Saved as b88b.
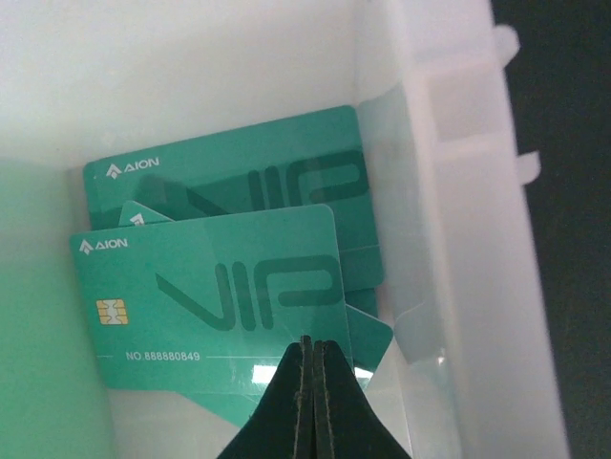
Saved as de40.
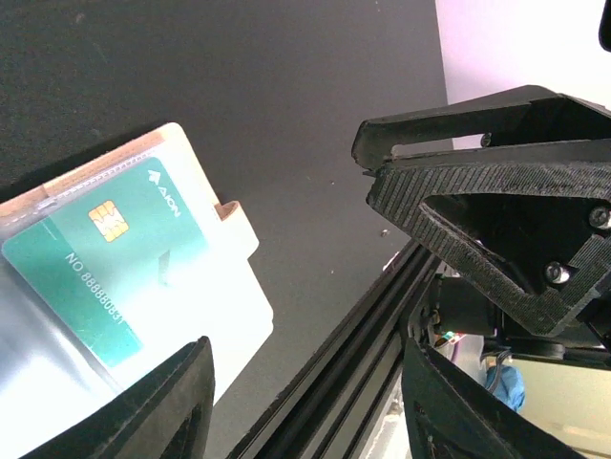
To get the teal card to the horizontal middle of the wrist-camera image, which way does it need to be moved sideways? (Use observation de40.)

Right.

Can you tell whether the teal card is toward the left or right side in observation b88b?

Left.

